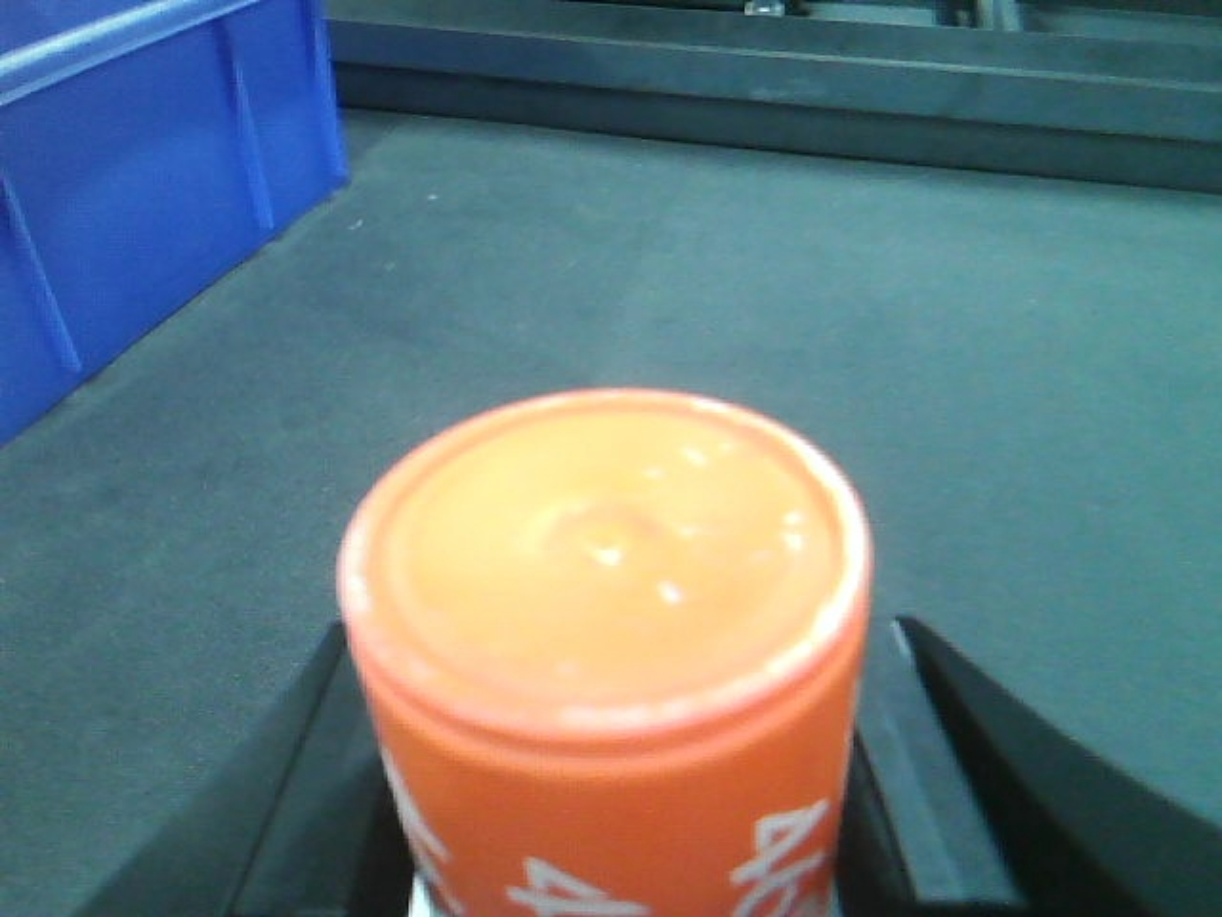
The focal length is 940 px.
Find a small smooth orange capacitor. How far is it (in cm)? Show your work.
Pixel: (606, 633)
Edge pixels: (352, 653), (863, 653)
Span in the image = 863 - 352 = 511 px
True span ~ 4.1 cm
Depth = focal length * true span / span in the image = 940 * 4.1 / 511 = 7.5 cm
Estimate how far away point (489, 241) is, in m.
0.675
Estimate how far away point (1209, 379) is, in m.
0.532
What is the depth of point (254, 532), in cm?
43.7
